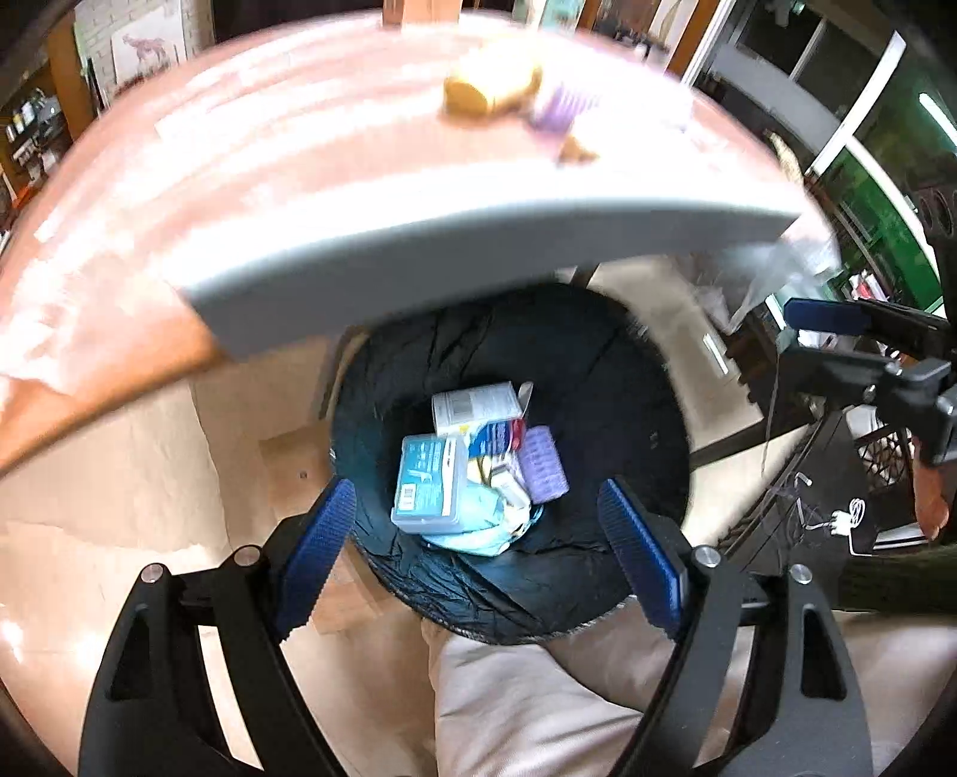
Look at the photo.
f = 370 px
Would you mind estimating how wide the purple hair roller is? about 42 mm
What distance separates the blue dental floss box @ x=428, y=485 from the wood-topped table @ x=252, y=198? about 237 mm
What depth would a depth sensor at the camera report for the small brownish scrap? about 110 mm
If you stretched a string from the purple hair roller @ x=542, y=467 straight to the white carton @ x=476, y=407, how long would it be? about 97 mm
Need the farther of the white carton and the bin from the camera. the white carton
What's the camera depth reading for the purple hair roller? about 362 mm
